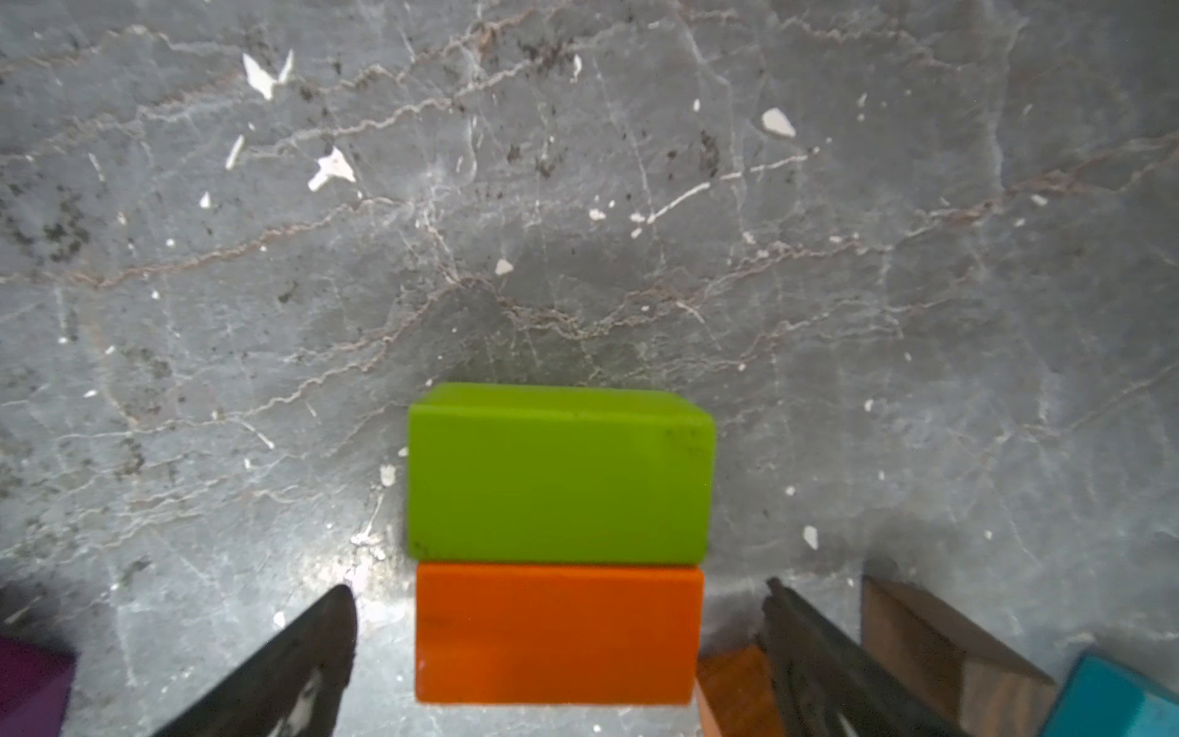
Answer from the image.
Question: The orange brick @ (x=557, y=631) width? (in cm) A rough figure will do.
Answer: 3 centimetres

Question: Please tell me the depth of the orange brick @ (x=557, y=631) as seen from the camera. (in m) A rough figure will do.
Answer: 0.08 metres

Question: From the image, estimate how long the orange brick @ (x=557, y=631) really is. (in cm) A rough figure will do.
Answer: 6 centimetres

